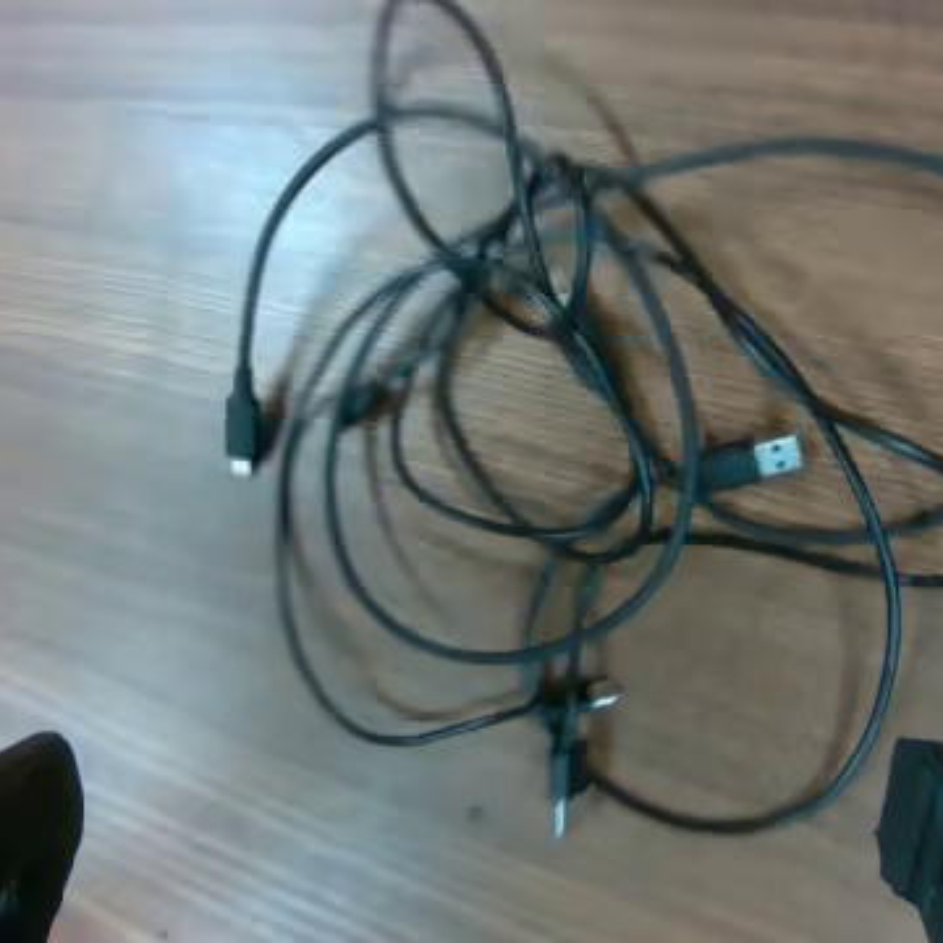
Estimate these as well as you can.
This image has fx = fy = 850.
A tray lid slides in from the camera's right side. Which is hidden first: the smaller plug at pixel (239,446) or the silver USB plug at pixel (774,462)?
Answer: the silver USB plug
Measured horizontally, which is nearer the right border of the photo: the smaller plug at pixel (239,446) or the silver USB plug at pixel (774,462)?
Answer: the silver USB plug
